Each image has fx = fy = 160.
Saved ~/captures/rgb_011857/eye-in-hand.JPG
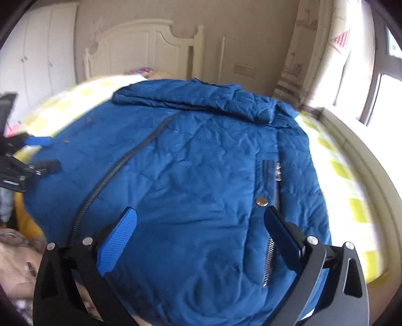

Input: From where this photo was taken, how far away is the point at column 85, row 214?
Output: Approximately 11.5 centimeters
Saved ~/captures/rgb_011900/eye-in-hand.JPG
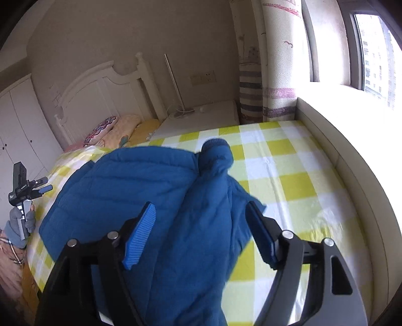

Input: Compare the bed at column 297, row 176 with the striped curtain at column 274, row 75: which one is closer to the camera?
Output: The bed
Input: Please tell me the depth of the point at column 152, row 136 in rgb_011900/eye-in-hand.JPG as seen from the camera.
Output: Approximately 93.9 centimeters
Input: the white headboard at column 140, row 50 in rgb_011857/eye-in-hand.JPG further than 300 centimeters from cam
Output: Nope
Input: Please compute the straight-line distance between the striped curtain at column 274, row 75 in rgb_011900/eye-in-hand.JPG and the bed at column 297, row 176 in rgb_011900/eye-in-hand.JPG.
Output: Approximately 28.1 centimeters
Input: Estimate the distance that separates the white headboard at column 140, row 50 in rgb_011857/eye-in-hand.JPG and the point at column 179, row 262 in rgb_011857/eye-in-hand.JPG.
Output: Approximately 164.0 centimeters
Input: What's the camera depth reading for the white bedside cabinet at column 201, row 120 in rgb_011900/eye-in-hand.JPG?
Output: Approximately 90.2 centimeters
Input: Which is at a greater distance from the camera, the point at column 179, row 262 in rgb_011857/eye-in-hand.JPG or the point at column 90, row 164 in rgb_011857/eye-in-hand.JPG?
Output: The point at column 90, row 164 in rgb_011857/eye-in-hand.JPG
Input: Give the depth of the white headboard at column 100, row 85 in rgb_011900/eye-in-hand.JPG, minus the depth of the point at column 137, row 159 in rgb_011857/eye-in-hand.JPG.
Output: 86.0 centimeters
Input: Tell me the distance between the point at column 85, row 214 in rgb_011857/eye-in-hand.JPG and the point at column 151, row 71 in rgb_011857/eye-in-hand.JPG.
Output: Approximately 132.2 centimeters
